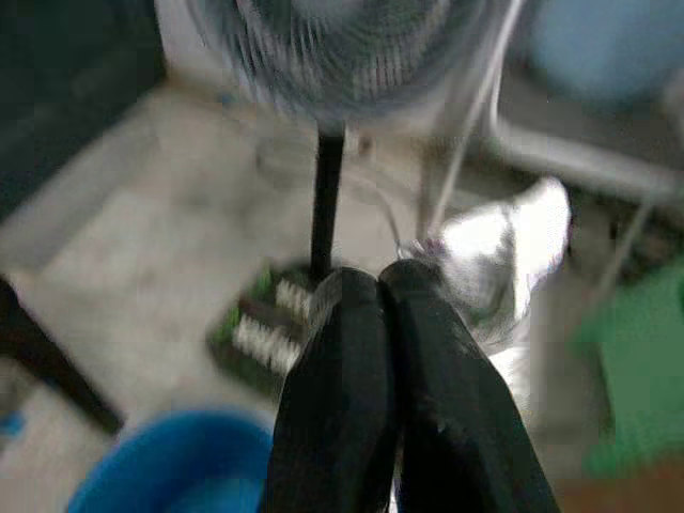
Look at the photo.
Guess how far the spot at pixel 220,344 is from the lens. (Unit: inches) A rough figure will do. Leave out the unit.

28

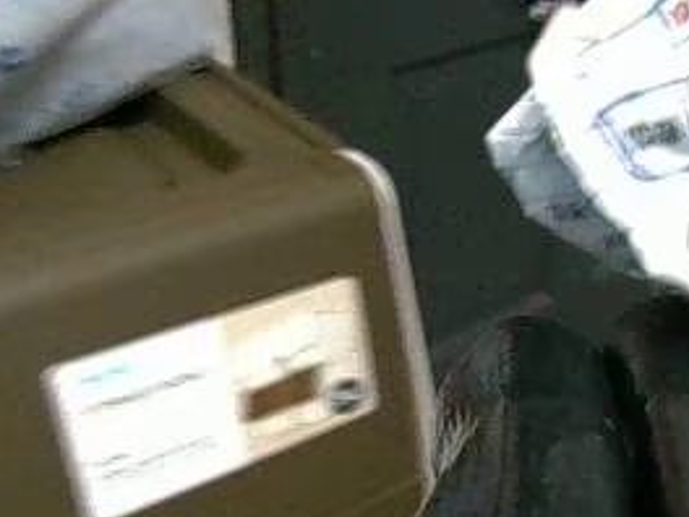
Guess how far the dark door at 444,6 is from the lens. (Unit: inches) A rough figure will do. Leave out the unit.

38

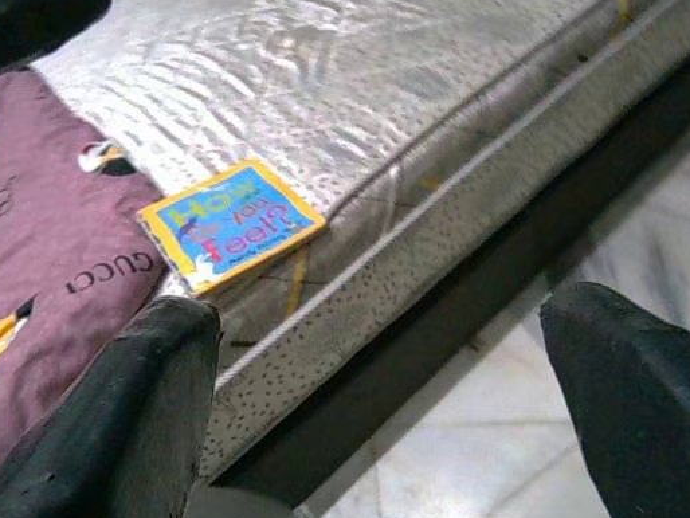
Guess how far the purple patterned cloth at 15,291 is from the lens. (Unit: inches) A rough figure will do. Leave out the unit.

25

